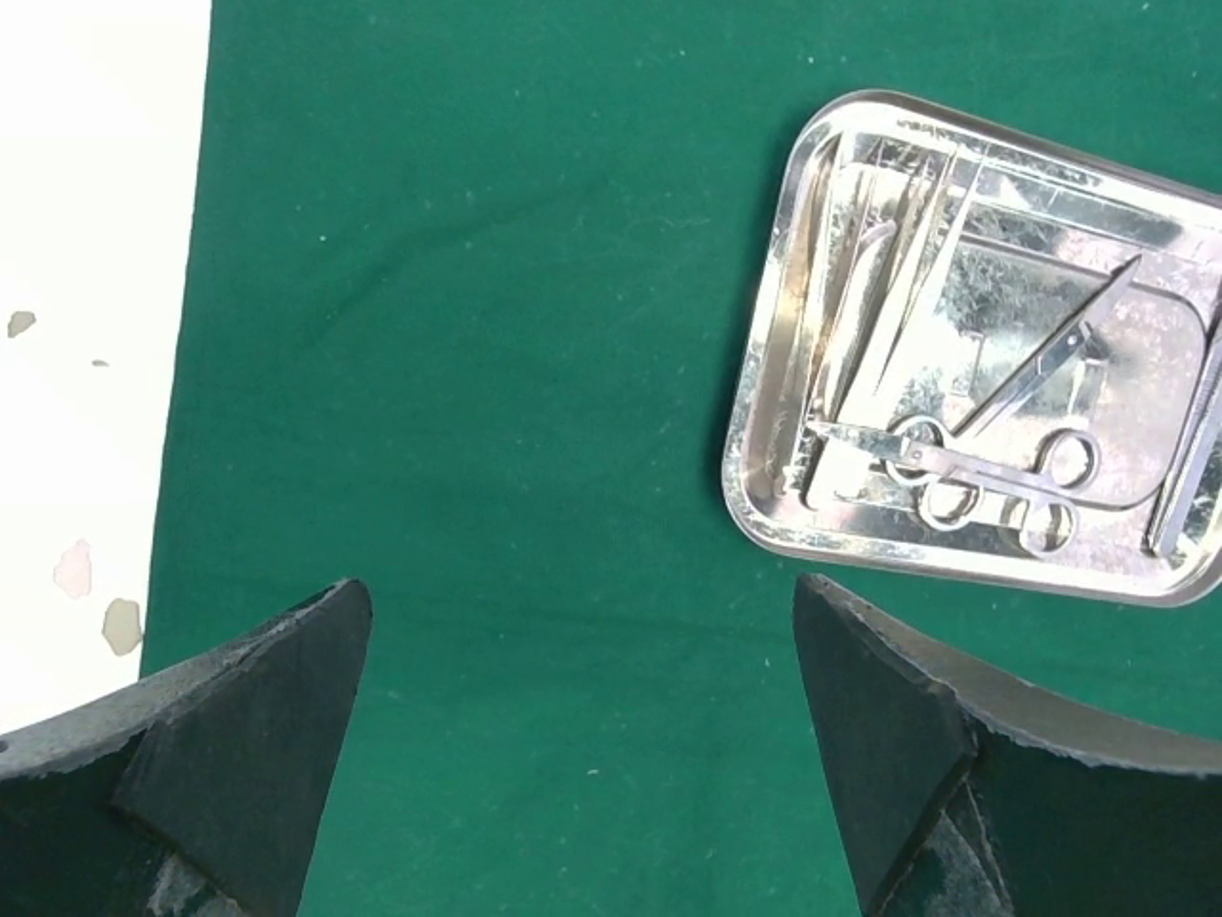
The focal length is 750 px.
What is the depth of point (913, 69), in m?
0.261
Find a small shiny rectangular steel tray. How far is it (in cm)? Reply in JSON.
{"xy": [990, 297], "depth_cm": 28.3}
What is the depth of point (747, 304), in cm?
26.4
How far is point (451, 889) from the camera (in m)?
0.285
